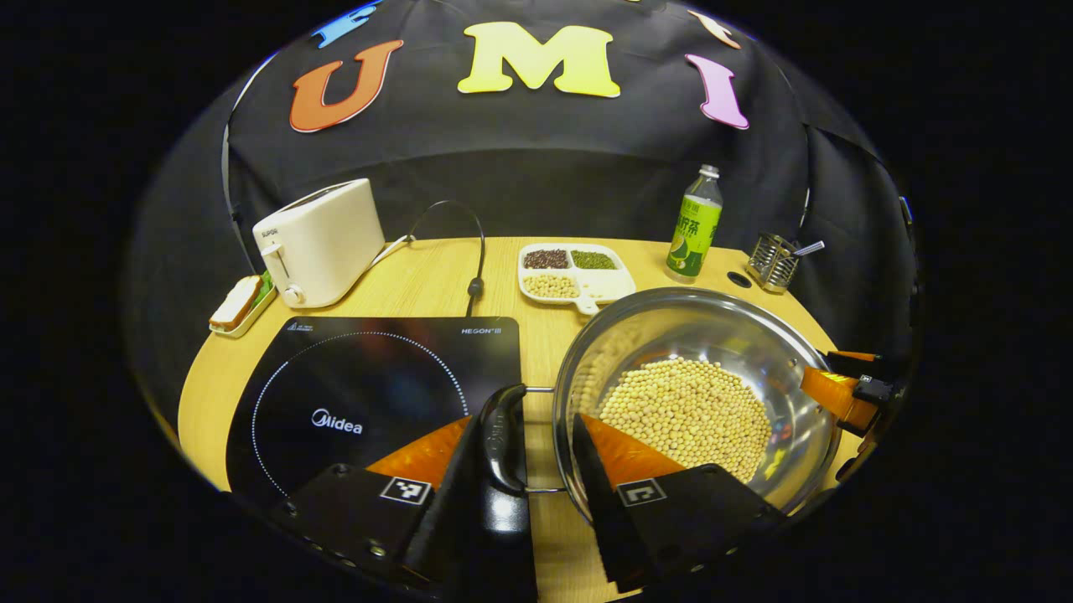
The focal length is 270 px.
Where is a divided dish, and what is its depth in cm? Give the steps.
Position in the image: (574, 272)
Endpoints: (518, 277), (633, 281)
Size in pixels = sqrt((633 - 518)**2 + (281 - 277)**2) = 115 px
Actual size ~ 15.4 cm
Depth = focal length * actual size / size in pixels = 270 * 15.4 / 115 = 36.2 cm
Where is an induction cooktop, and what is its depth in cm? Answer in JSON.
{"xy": [369, 394], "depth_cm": 16.1}
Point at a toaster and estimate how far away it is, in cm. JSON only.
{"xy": [318, 243], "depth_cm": 25.5}
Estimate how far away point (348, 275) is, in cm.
32.8
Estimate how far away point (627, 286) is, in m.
0.331
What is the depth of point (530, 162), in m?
0.484
